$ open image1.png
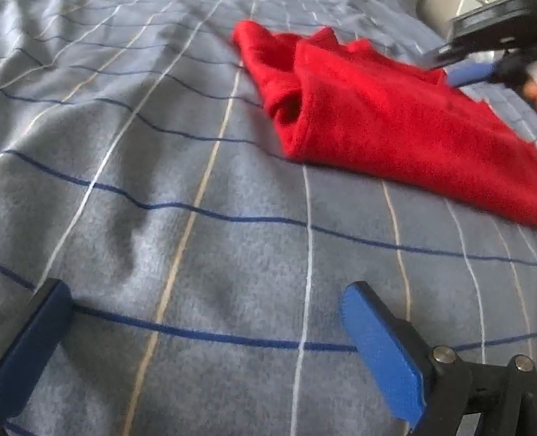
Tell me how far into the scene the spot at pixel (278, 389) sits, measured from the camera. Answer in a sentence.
The camera is separated from the spot at pixel (278, 389) by 93 mm.
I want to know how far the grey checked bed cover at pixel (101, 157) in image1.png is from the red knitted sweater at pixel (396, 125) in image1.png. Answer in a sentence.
The straight-line distance between the grey checked bed cover at pixel (101, 157) in image1.png and the red knitted sweater at pixel (396, 125) in image1.png is 168 mm.
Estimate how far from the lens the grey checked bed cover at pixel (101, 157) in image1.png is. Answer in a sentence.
The range from the camera to the grey checked bed cover at pixel (101, 157) in image1.png is 128 mm.
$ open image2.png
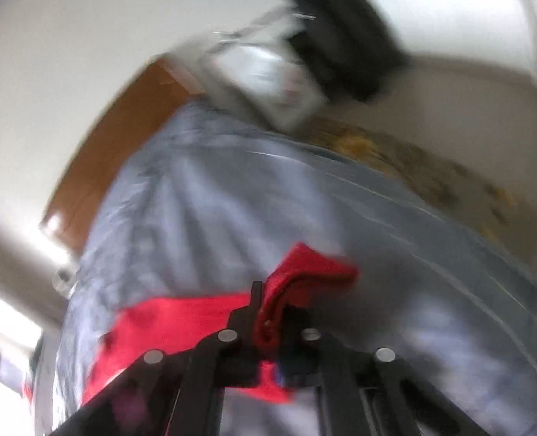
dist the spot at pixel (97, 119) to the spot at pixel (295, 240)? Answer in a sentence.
The spot at pixel (97, 119) and the spot at pixel (295, 240) sit about 1796 mm from each other.
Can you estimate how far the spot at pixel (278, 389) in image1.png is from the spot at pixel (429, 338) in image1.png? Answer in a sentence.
As the crow flies, the spot at pixel (429, 338) in image1.png to the spot at pixel (278, 389) in image1.png is 68 mm.
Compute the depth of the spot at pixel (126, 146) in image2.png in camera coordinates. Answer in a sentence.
The distance between the camera and the spot at pixel (126, 146) in image2.png comes out to 1413 mm.
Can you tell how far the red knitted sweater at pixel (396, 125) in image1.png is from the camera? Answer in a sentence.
Along the camera's viewing axis, the red knitted sweater at pixel (396, 125) in image1.png is 189 mm out.
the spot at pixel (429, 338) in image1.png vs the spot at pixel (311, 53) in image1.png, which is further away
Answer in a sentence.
Between the spot at pixel (429, 338) in image1.png and the spot at pixel (311, 53) in image1.png, the object deeper in the scene is the spot at pixel (311, 53) in image1.png.
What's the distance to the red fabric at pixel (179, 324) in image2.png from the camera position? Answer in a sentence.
Judging by eye, the red fabric at pixel (179, 324) in image2.png is 298 mm from the camera.
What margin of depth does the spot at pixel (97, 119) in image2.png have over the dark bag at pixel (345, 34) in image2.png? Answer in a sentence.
Along the depth axis, the spot at pixel (97, 119) in image2.png lies beyond the dark bag at pixel (345, 34) in image2.png by 245 mm.
